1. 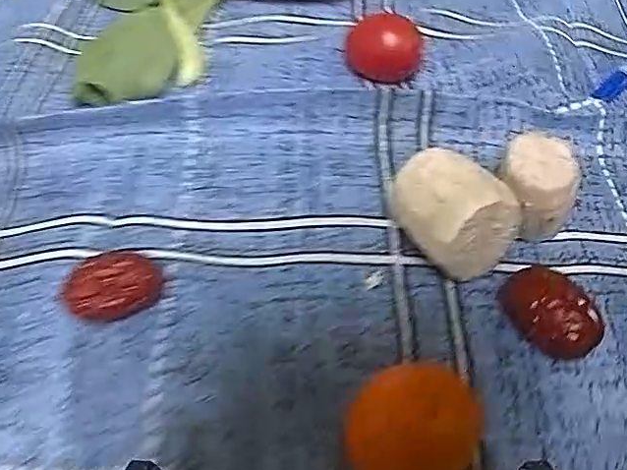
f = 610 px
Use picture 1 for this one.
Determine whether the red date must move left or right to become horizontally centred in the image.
left
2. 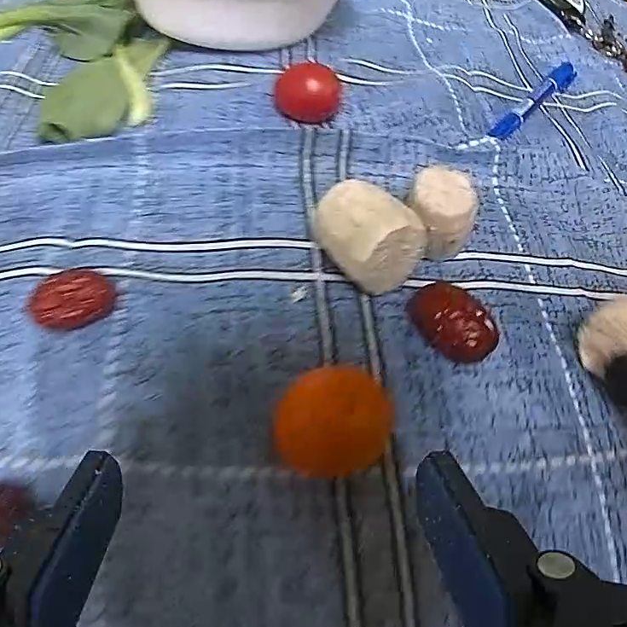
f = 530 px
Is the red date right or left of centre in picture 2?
right
